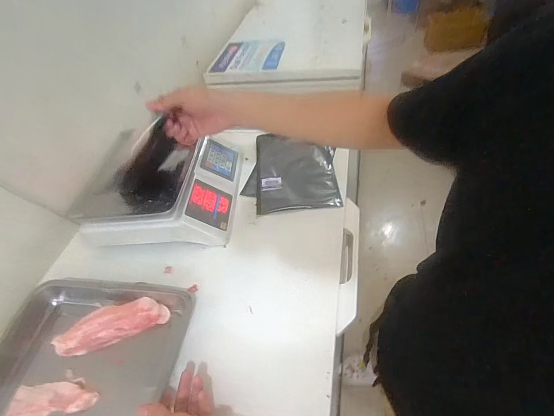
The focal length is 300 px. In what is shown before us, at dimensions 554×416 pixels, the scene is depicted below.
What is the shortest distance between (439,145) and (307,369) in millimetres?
402

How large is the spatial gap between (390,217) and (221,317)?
1.619 meters

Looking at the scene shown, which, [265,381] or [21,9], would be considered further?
[21,9]

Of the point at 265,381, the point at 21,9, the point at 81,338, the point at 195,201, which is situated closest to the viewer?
the point at 265,381

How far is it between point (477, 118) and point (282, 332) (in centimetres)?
44.6

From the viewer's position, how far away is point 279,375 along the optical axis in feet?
1.636

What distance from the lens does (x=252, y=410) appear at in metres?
0.463

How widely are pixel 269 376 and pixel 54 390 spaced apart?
1.173 feet

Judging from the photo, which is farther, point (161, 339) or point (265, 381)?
point (161, 339)

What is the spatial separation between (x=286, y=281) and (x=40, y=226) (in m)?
0.584

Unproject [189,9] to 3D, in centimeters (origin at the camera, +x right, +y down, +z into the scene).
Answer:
(-41.2, -94.2, 143.5)

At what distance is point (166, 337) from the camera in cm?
56.1

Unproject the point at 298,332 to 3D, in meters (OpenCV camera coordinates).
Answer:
(0.039, 0.223, 0.541)

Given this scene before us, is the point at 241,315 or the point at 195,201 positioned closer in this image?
the point at 241,315

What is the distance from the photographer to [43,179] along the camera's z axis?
76.6 centimetres

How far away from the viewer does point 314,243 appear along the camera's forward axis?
655 mm

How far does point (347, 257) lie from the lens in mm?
625

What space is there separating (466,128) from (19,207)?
877mm

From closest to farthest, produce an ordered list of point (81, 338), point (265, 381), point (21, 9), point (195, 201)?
point (265, 381), point (81, 338), point (195, 201), point (21, 9)

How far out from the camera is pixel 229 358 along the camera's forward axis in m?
0.518

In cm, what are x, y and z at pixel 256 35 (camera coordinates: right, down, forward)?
(-10.9, -90.9, 158.4)

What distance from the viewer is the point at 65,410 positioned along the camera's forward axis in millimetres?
493

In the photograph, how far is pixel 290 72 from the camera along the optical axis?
46.13 inches
